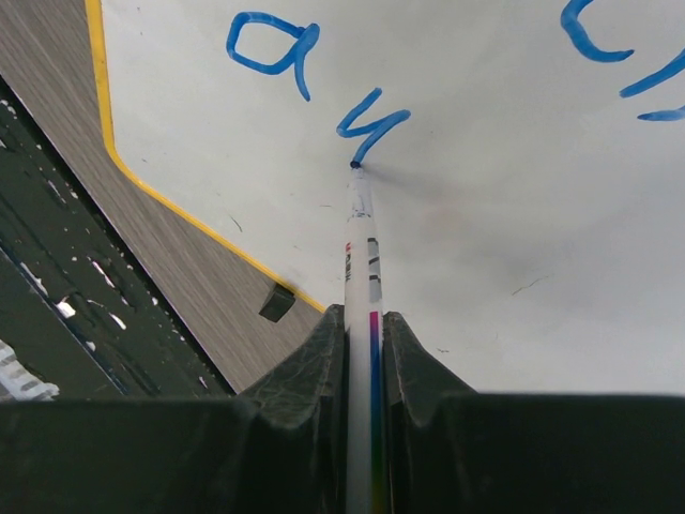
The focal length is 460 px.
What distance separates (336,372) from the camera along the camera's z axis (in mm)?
95

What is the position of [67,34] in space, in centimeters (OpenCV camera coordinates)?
(-15.4, -12.5, 27.1)

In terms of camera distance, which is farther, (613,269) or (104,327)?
(104,327)

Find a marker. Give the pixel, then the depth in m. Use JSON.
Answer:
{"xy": [360, 257], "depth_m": 0.133}

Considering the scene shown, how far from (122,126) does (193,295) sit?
0.400 ft

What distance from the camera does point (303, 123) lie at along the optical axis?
0.172 m

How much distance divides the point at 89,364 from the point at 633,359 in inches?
12.93

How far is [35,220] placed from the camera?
301 millimetres

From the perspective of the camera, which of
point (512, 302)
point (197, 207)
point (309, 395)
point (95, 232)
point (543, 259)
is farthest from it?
point (95, 232)

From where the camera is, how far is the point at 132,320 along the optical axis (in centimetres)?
32.1

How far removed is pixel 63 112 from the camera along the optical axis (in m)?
0.284

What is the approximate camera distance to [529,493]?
0.029 meters

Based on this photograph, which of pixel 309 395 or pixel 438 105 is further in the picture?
pixel 438 105

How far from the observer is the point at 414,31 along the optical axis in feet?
0.403

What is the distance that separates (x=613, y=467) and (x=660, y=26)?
0.103 meters

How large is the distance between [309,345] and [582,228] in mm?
95

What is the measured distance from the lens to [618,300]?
0.159m

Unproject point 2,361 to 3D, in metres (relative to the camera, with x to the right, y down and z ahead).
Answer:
(-0.230, 0.071, 0.328)
